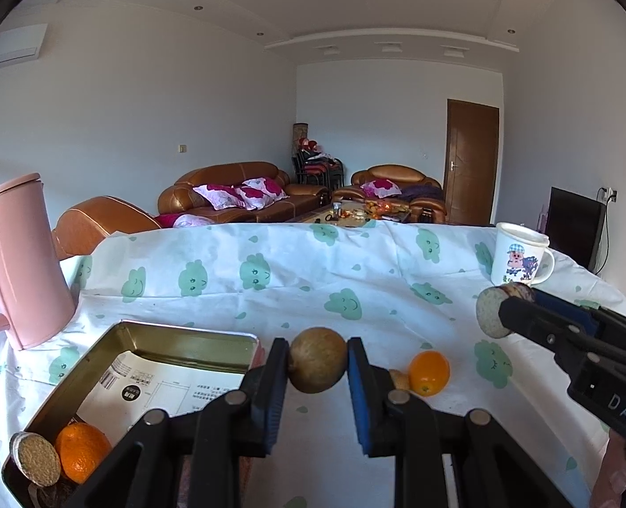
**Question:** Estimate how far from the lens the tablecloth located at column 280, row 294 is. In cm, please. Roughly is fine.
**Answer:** 34 centimeters

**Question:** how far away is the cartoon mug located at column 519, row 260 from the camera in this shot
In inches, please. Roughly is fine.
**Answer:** 13 inches

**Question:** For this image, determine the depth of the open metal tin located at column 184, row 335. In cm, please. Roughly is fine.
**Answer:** 20 centimeters

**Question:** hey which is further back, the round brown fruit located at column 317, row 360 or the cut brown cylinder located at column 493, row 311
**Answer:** The cut brown cylinder

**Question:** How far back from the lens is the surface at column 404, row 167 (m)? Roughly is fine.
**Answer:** 3.79 meters

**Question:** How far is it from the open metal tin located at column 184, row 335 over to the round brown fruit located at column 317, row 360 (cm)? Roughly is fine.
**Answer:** 15 centimeters

